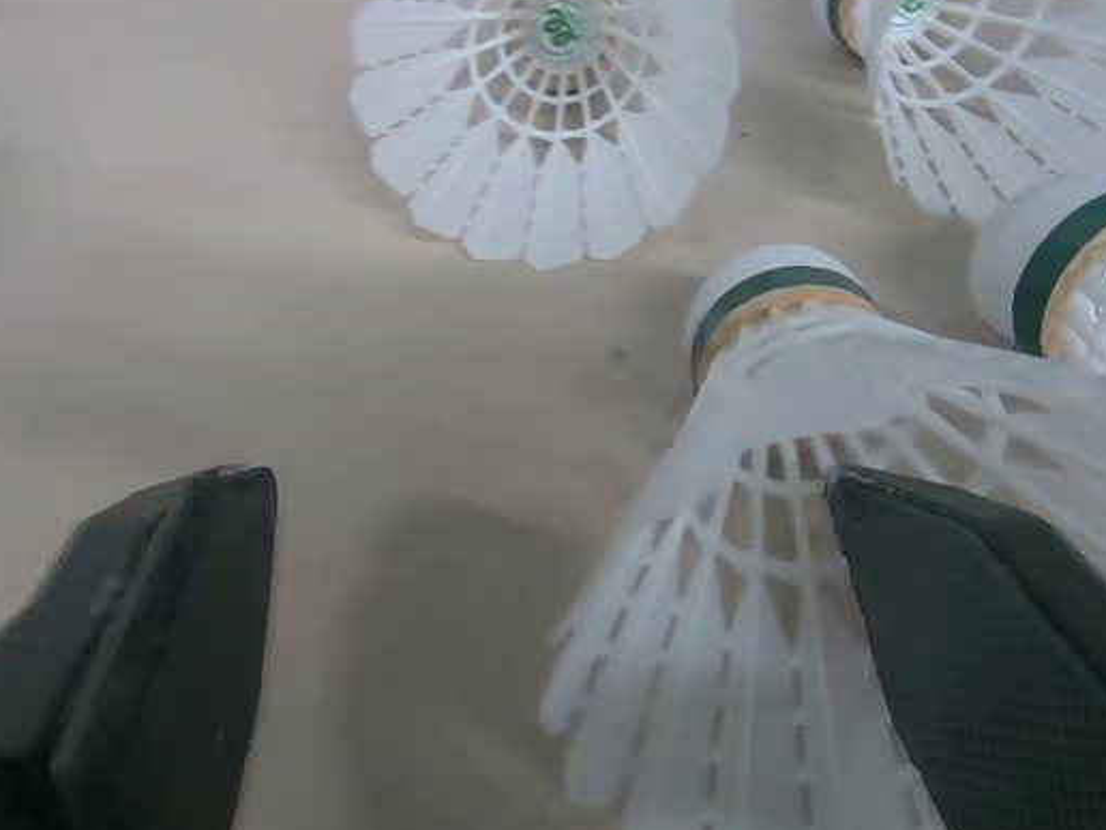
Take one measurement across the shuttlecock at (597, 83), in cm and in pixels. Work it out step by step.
Physical span ≈ 7.5 cm
Edge pixels: (354, 83), (736, 83)
Apparent span = 736 − 354 = 382 px
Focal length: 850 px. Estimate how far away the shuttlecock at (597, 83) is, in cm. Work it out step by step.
Depth = focal length × physical span ÷ apparent span = 850 × 7.5 ÷ 382 = 16.7 cm
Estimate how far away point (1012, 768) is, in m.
0.066
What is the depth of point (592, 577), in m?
0.108
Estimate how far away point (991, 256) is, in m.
0.124
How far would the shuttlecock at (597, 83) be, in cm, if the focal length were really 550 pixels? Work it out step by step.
Depth = focal length × physical span ÷ apparent span = 550 × 7.5 ÷ 382 = 10.8 cm
